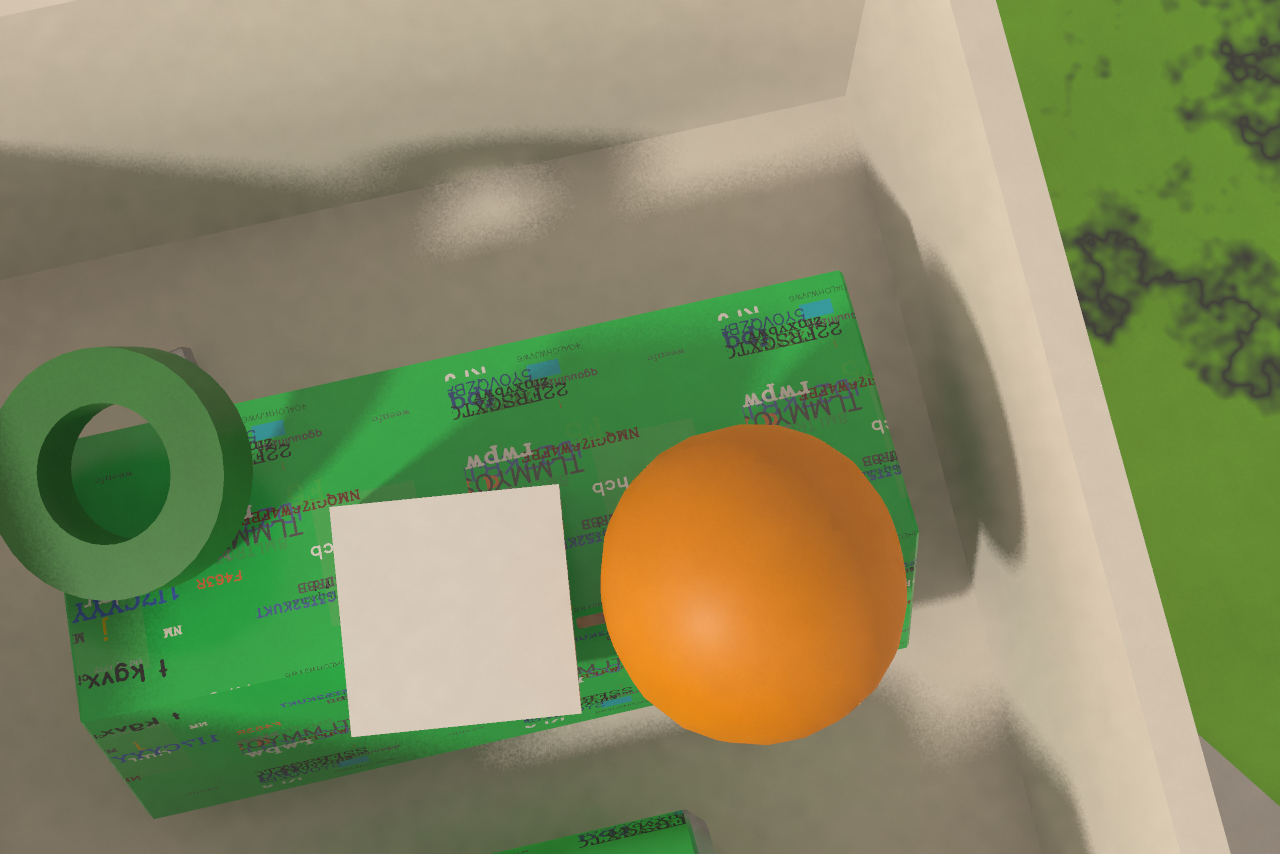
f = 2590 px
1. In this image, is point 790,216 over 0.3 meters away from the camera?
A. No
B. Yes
B
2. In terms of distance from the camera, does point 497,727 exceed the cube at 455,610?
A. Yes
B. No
A
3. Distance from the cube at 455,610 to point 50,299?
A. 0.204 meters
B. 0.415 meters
A
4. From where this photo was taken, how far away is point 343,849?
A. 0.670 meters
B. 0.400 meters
A
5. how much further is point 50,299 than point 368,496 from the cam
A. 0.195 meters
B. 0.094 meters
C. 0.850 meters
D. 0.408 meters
B
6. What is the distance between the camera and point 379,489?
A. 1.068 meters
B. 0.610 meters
B
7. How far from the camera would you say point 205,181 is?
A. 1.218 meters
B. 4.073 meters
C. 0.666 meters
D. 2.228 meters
C
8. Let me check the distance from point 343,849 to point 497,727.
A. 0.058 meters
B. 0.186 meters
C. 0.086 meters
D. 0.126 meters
A
